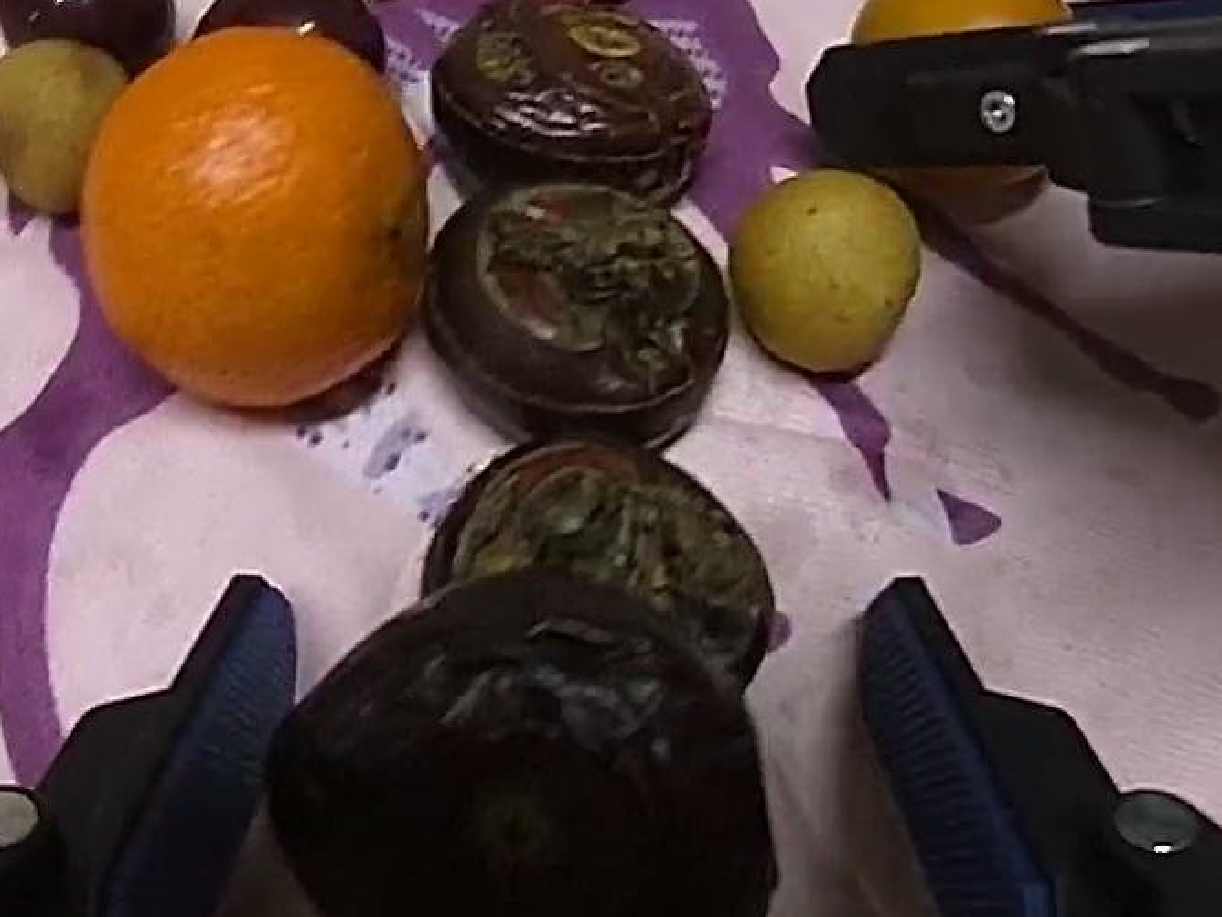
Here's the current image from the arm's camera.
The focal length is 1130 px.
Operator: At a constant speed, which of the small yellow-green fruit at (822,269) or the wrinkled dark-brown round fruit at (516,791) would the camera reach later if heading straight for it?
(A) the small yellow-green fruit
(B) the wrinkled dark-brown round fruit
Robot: (A)
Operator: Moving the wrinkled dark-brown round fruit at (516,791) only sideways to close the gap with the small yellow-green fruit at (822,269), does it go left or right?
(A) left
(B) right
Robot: (B)
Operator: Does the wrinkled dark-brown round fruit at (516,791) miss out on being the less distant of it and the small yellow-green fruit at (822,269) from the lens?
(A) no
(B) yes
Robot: (A)
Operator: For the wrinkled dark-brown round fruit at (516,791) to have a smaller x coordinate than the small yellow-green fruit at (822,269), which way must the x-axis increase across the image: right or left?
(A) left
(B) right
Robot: (B)
